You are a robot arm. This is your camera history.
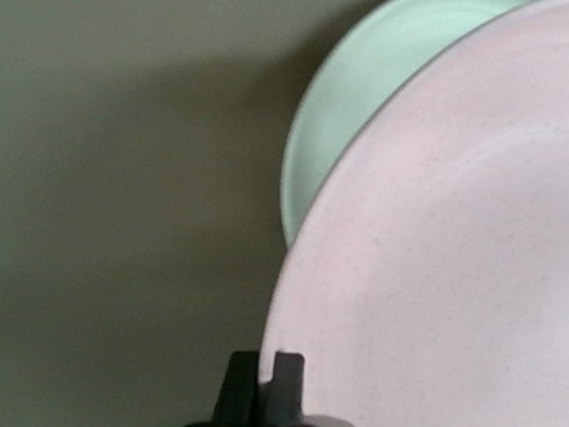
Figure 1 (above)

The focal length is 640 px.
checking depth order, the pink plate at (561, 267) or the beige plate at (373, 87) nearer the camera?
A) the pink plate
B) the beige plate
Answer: A)
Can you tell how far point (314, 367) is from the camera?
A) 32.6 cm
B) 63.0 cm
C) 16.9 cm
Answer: C)
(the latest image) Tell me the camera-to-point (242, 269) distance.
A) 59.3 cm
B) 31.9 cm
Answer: B)
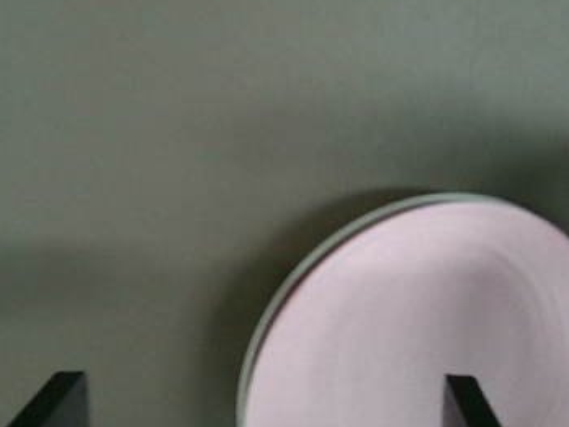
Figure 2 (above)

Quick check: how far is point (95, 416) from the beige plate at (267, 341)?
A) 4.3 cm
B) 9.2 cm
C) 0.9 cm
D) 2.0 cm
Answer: B)
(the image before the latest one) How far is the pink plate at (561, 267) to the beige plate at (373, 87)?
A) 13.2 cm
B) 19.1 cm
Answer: A)
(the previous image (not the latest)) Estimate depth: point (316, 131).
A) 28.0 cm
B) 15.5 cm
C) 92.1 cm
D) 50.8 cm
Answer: A)
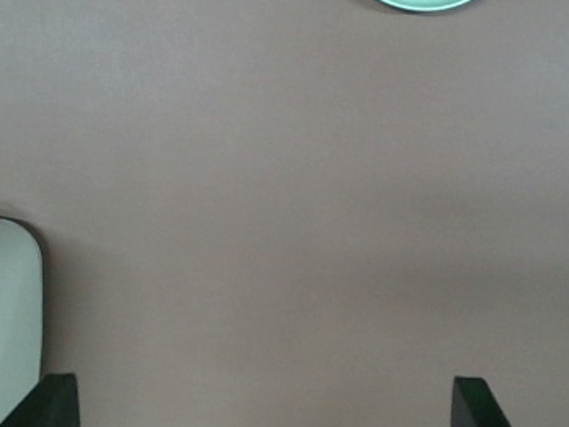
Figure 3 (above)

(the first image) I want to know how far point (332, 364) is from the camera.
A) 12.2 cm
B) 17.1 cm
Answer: B)
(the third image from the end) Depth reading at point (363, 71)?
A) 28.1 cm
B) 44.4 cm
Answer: A)
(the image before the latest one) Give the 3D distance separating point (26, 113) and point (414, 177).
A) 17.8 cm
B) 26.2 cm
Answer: A)
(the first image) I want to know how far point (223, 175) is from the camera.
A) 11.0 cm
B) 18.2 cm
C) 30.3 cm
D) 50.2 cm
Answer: C)
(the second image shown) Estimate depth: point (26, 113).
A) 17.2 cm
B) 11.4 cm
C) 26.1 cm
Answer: C)
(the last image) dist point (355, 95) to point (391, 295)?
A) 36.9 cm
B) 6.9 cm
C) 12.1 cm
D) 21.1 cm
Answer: D)
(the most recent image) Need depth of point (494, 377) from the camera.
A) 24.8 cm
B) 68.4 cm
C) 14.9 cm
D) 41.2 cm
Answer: B)
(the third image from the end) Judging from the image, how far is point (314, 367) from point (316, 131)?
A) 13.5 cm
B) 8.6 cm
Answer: A)
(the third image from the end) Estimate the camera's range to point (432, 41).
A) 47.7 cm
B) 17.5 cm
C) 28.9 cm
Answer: C)
